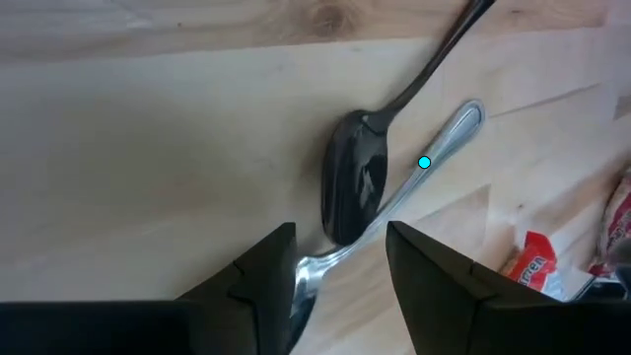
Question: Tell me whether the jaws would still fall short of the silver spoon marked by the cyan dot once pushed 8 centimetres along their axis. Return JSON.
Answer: {"result": false}

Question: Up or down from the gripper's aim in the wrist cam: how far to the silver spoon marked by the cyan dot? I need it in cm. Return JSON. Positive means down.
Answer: {"down_cm": -1}

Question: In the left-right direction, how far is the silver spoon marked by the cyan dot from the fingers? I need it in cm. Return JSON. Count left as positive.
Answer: {"left_cm": -4}

